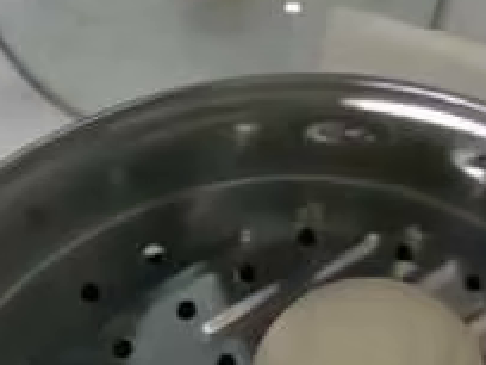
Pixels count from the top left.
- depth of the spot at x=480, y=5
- Around 46.3 centimeters.
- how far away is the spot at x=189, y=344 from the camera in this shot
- Its depth is about 26.8 centimeters.
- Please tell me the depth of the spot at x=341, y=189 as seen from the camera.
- It's about 27.1 centimeters away.
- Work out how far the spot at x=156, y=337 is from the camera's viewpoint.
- It's 26.9 centimeters away.
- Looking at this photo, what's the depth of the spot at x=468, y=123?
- Roughly 25.4 centimeters.
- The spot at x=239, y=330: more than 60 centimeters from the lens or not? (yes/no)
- No
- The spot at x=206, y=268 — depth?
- That's 27.3 centimeters.
